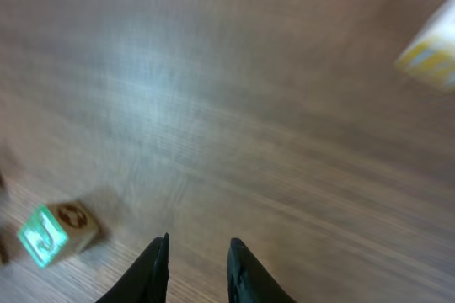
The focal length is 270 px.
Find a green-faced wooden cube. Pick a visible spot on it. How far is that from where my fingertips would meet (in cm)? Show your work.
Where the fingertips would meet: at (197, 250), depth ≈ 9.5 cm
Green-faced wooden cube: at (57, 232), depth ≈ 16.4 cm
Ahead = object depth - fingertip depth = 16.4 - 9.5 = 6.9 cm
Right of the fingertips ≈ -8.4 cm
Down from the fingertips ≈ 1.5 cm
Distance = √(ahead² + right² + down²) = √(6.9² + (-8.4)² + 1.5²) = 11.0 cm
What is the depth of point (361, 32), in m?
0.150
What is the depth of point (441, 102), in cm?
13.7
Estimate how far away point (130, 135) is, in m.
0.187
